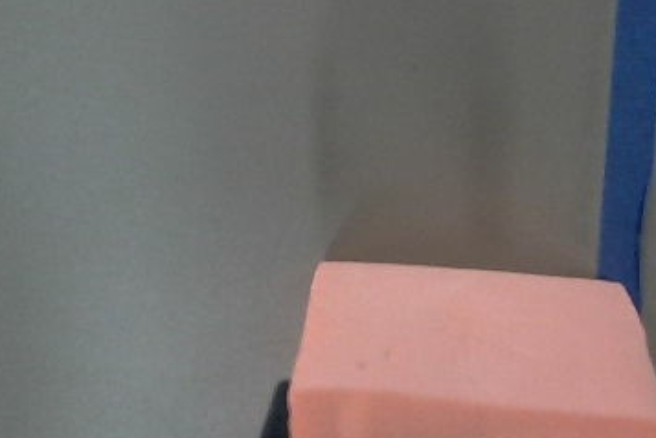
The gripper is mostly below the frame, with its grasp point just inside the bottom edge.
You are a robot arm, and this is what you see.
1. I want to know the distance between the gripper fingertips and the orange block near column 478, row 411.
That's about 39 millimetres.
